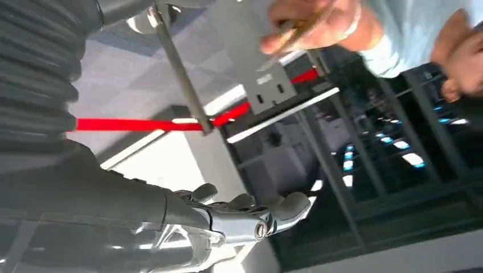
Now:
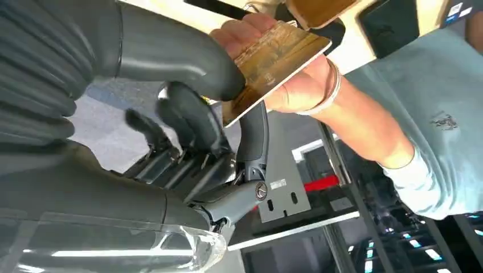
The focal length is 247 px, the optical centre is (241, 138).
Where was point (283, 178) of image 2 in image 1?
[269, 74]
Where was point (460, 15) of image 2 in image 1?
out of view
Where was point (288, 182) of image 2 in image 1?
[273, 76]
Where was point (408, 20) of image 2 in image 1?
out of view
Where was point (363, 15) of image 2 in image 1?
out of view
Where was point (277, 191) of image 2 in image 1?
[264, 85]
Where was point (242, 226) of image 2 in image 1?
[237, 122]
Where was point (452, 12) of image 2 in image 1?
out of view
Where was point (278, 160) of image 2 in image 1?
[262, 58]
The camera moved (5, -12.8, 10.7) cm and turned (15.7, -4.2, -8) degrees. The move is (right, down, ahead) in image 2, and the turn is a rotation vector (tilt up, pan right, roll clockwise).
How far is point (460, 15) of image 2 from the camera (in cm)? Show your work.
Same point in image 1: out of view, so can't triangulate
Depth by eye ≈ 46.0 cm
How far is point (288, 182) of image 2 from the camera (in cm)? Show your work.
Same point in image 1: (273, 76)
Lens distortion: small
Without the rotation = (273, 76) rotated by (-15.7, 4.2, 8) degrees = (294, 151)
Parallax in y = 151 − 182 = -31 px
Pixels from centre = 151 − 138 = 13 px
Depth = (focal length × move down − pixels from centre × move ahead) / parallax = (247 × (-12.8) − 13 × 10.7) / (-31) = (-3161.6 − 139.1) / (-31) = -3300.7 / (-31) = 106.5 cm
